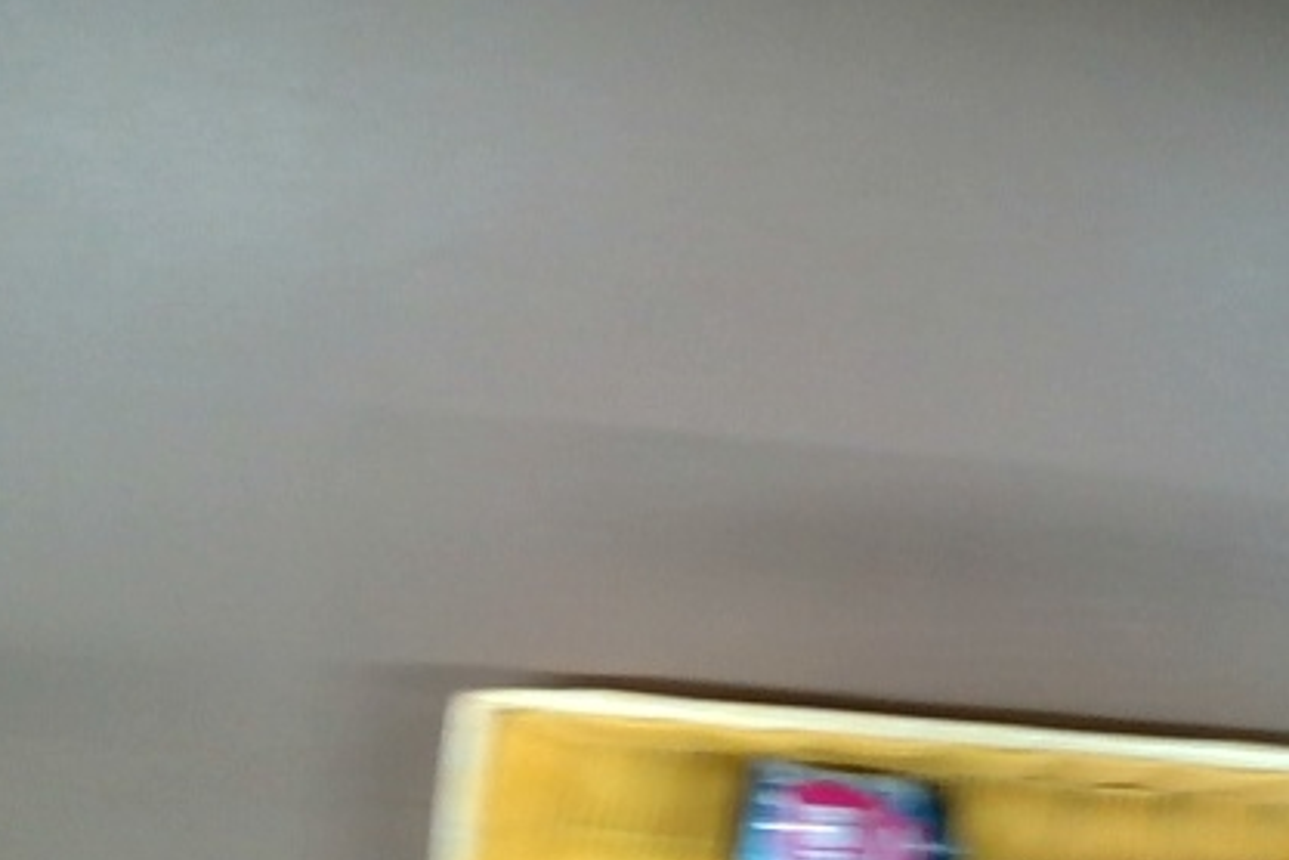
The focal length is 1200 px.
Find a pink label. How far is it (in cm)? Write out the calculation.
Location: (842, 836)
Edge pixels: (739, 816), (956, 849)
Size in pixels = √((956 − 739)² + (849 − 816)²) = 219 px
Real size ≈ 8.1 cm
Distance = focal length × real size / size in pixels = 1200 × 8.1 / 219 = 44.4 cm
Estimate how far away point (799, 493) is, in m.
0.457
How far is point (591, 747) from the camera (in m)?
0.467
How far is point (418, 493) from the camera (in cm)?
44.8
